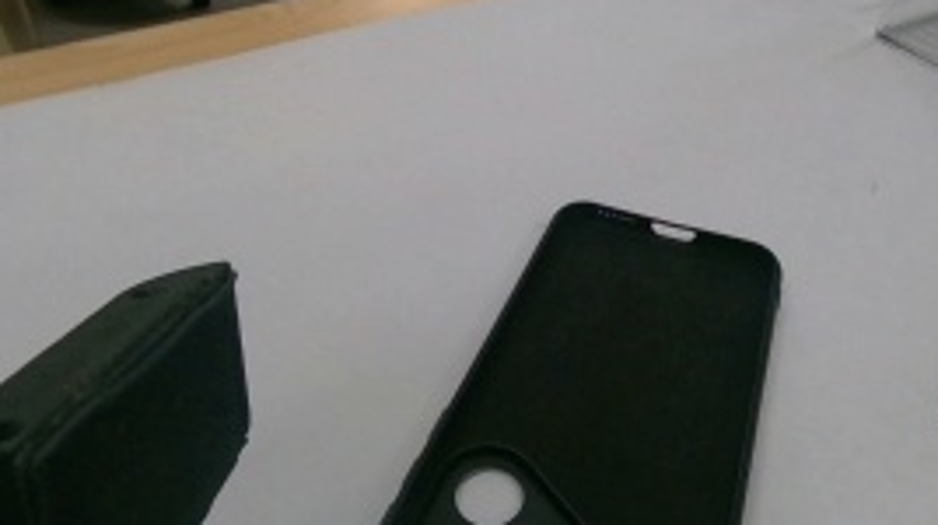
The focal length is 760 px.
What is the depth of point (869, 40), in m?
0.386
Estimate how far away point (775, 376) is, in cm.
22.5
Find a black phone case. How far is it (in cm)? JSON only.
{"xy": [603, 407], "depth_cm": 21.5}
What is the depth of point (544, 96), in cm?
34.2
